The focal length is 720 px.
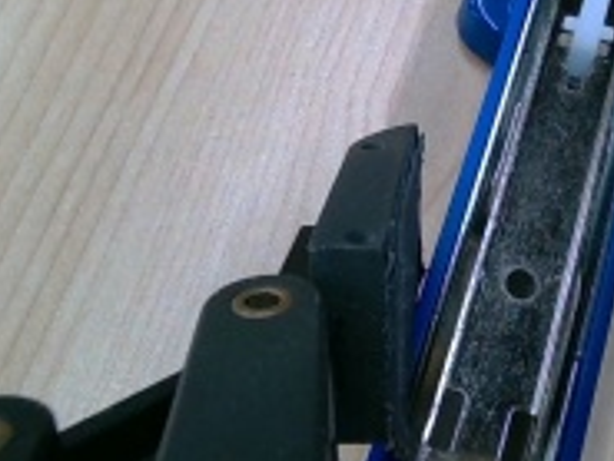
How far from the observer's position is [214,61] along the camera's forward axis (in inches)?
5.93

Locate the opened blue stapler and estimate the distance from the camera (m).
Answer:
[589,160], 0.098 m

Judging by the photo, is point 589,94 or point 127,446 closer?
point 127,446

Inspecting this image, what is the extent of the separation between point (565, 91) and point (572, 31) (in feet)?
0.034

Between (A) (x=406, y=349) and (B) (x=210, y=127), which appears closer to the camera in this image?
(A) (x=406, y=349)

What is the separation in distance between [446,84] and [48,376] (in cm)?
8.9

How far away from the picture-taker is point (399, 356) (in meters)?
0.082

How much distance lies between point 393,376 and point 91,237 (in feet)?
0.269

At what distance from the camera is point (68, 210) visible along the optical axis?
147 millimetres

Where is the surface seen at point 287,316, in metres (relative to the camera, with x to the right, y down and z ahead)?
(-0.002, 0.008, 0.073)

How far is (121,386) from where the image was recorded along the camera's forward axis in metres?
0.136

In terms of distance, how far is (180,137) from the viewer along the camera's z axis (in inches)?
5.80

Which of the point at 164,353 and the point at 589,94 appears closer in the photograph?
the point at 589,94

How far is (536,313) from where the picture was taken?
103mm

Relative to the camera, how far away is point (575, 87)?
11.0 cm

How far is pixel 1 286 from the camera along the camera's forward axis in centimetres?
14.5

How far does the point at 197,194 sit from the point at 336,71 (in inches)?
1.42

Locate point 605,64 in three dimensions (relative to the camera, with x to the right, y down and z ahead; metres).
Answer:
(0.049, -0.027, 0.111)
